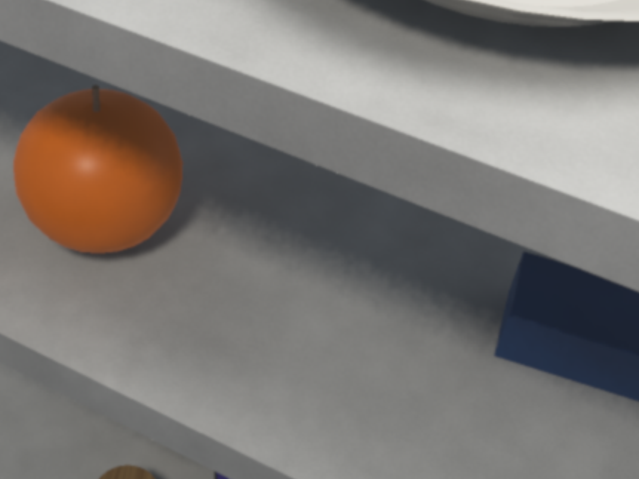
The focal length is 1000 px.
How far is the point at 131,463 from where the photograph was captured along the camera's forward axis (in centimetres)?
48.7

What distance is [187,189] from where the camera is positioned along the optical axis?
0.41 meters

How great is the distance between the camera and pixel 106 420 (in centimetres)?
50.3

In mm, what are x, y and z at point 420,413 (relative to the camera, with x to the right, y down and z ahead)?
(34, 59, 348)

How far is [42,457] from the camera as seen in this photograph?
48.3 cm

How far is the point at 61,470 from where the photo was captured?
480 millimetres

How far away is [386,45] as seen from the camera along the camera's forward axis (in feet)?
0.80

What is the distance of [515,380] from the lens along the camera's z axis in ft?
1.19

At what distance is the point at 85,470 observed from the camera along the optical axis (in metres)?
0.48

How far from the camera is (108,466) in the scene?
0.48m
